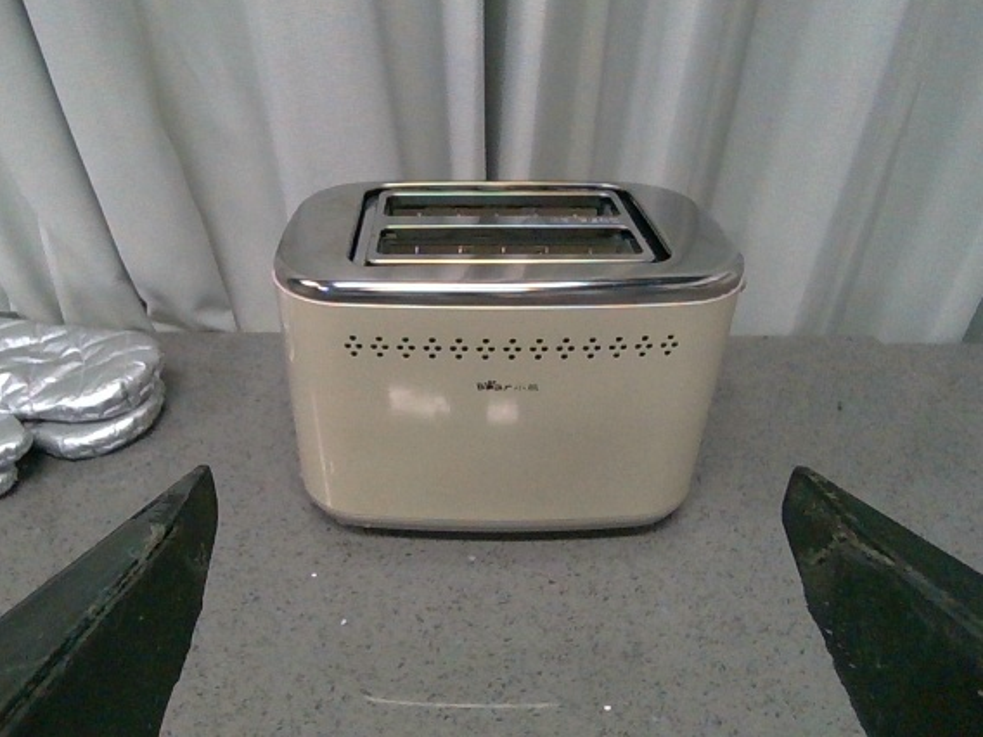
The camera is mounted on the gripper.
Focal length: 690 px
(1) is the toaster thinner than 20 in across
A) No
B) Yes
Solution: B
